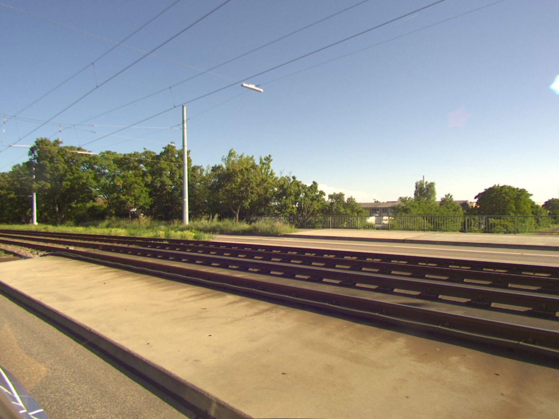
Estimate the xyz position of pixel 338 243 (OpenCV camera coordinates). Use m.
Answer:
(2.97, 1.67, 17.43)

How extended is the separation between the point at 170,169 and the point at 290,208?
59.2 feet

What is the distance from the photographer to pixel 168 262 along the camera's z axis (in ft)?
32.1

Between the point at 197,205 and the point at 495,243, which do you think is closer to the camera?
the point at 495,243

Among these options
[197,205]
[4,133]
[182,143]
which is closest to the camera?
[4,133]

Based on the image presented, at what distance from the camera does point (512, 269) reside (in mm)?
7047

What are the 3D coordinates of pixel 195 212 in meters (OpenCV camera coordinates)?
(-10.29, 0.40, 42.69)

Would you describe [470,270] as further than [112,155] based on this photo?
No

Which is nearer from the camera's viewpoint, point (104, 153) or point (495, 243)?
point (495, 243)

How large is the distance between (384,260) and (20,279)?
860 cm

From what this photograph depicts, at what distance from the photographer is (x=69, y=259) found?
11.0m

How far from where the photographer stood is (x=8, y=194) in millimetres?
66229

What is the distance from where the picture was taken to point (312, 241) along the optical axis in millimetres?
19085

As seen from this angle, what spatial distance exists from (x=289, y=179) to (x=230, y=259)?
24.1 m

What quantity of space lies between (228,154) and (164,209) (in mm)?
11652

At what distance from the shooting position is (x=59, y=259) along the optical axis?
10961 millimetres

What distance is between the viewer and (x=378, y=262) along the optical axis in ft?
29.6

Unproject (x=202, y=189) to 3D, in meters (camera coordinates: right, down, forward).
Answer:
(-8.33, -2.08, 37.99)

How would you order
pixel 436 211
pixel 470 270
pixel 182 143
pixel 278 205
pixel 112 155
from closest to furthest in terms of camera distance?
pixel 470 270 → pixel 182 143 → pixel 278 205 → pixel 112 155 → pixel 436 211

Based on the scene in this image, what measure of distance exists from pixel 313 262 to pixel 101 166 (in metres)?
51.0

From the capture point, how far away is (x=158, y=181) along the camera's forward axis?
41.6 metres

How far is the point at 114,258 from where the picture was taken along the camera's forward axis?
35.6ft

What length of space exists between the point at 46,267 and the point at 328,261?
25.0 ft
